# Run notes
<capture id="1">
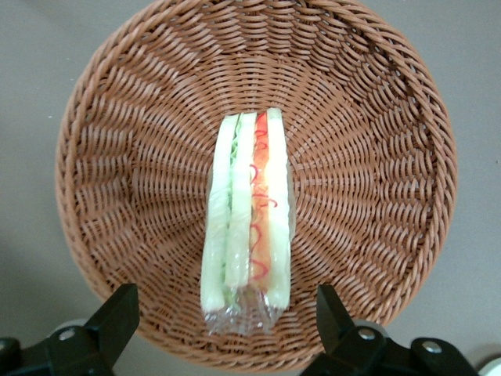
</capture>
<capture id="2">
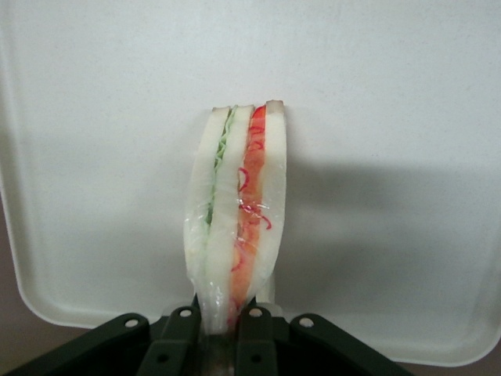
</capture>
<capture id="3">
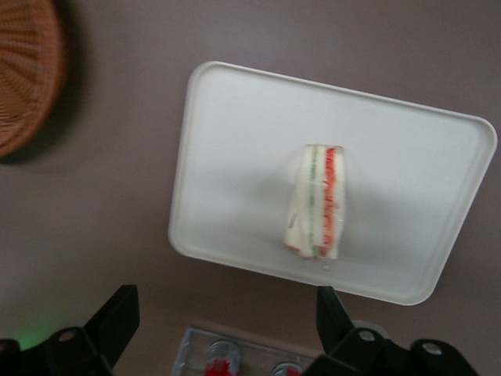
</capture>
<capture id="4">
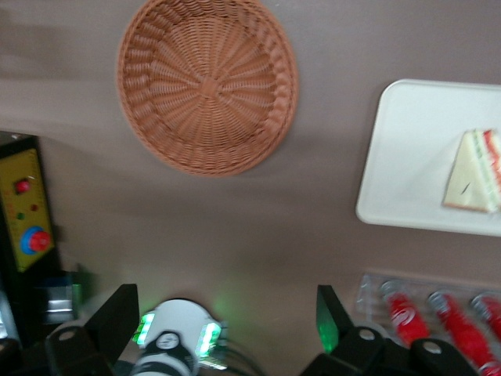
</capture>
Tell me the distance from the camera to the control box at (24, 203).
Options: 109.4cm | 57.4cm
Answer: 57.4cm
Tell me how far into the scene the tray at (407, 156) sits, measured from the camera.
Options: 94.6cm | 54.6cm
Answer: 54.6cm
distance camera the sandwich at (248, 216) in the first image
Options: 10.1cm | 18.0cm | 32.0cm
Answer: 18.0cm
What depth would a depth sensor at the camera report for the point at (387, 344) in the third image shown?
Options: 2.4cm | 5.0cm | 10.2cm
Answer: 10.2cm
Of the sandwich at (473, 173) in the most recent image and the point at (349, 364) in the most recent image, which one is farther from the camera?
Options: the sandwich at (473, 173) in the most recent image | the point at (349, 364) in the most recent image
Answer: the sandwich at (473, 173) in the most recent image
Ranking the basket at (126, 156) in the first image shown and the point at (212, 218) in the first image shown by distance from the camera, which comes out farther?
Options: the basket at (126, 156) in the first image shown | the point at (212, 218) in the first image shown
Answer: the basket at (126, 156) in the first image shown
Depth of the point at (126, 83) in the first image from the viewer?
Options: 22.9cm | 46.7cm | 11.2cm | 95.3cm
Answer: 22.9cm
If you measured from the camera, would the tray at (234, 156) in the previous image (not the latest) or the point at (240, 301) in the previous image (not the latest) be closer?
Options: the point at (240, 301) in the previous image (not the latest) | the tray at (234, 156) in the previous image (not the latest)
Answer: the tray at (234, 156) in the previous image (not the latest)
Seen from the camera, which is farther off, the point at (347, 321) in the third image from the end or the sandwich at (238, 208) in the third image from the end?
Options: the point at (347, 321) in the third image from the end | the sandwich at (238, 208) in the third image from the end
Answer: the point at (347, 321) in the third image from the end
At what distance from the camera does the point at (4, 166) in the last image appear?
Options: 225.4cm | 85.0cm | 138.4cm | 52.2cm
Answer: 52.2cm
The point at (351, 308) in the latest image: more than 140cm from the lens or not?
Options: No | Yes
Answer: No
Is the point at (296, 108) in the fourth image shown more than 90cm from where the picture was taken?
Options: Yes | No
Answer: No
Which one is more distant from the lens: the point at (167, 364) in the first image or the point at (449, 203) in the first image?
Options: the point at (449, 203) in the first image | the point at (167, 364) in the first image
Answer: the point at (167, 364) in the first image
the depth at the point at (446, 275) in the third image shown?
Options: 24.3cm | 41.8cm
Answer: 41.8cm
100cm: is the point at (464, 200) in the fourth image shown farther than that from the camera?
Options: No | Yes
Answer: No
